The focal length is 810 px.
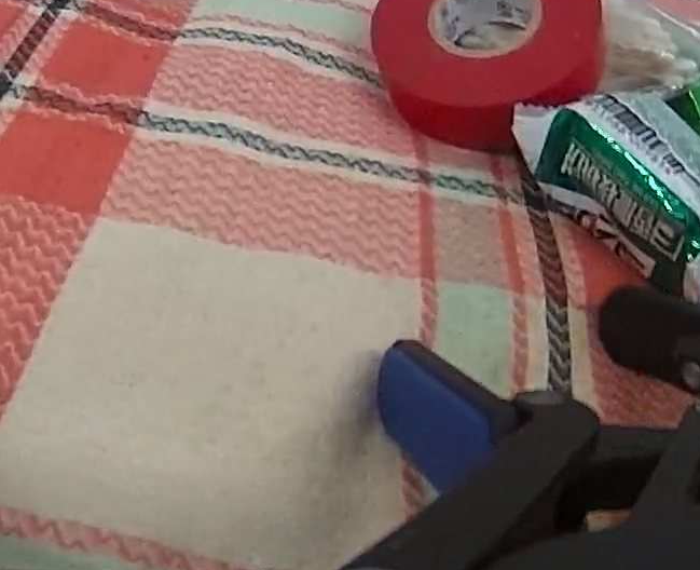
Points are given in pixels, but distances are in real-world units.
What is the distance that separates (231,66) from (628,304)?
0.131 meters

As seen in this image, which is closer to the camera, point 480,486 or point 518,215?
point 480,486

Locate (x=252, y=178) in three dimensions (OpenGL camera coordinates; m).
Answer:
(-0.024, 0.026, -0.197)

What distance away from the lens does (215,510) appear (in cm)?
13.3

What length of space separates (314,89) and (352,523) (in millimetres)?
138

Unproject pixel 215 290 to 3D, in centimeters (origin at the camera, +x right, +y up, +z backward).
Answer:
(-2.8, -0.1, -16.8)

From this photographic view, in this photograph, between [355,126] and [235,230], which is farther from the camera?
[355,126]

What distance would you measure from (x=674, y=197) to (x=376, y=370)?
0.085 meters

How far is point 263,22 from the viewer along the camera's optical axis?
25.2cm

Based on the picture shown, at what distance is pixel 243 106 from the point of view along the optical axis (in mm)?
216

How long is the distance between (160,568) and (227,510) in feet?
0.053

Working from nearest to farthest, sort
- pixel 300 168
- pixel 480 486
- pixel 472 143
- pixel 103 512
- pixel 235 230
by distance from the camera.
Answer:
pixel 480 486
pixel 103 512
pixel 235 230
pixel 300 168
pixel 472 143

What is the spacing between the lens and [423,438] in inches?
5.15

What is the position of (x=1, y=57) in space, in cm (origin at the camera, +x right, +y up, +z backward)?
(-9.8, 6.4, -20.7)

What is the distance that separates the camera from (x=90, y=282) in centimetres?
16.2

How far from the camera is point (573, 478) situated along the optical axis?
0.092m

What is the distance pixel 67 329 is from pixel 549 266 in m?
0.116

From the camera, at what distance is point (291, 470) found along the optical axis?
143 mm

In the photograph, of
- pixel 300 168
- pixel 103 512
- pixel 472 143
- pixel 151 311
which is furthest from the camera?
pixel 472 143

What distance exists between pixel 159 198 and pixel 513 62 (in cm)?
10.5

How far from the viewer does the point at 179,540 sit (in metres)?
0.126

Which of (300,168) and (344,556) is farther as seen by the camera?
(300,168)

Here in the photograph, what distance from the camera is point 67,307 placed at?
0.155 m
